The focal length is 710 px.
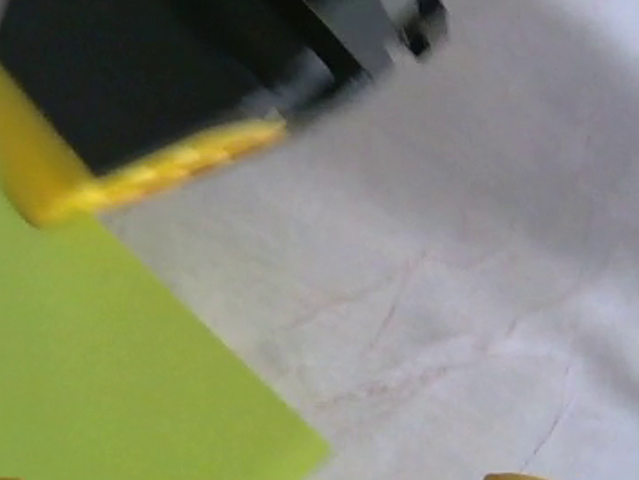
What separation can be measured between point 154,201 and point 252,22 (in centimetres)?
9.6

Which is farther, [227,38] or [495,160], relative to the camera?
[495,160]

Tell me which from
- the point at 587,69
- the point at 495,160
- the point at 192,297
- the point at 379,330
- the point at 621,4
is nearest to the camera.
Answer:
the point at 192,297

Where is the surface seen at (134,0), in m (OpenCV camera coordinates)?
(-0.033, -0.043, 0.125)

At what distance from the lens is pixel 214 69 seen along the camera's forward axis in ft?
0.405

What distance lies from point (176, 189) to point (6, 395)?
0.257 feet

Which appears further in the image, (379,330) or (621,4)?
(621,4)

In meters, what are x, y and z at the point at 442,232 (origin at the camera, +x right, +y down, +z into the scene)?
(0.042, -0.002, 0.249)

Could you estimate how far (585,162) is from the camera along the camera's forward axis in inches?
11.35

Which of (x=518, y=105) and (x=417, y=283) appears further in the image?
(x=518, y=105)

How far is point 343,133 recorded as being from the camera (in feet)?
0.806

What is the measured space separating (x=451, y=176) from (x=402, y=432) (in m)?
0.093

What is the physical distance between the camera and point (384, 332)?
8.92 inches

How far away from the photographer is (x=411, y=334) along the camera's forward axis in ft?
0.757

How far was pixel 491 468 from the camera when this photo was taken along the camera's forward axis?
0.226 meters

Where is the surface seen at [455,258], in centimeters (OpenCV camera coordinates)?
(4.6, 0.6, 24.7)

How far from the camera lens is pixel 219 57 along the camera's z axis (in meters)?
0.125

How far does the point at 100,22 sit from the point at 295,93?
3.8 cm

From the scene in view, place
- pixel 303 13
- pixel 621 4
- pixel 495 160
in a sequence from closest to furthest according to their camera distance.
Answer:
pixel 303 13
pixel 495 160
pixel 621 4

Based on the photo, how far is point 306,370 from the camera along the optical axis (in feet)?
0.695

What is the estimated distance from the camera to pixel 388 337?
22.7cm

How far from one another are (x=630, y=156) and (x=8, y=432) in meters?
0.254
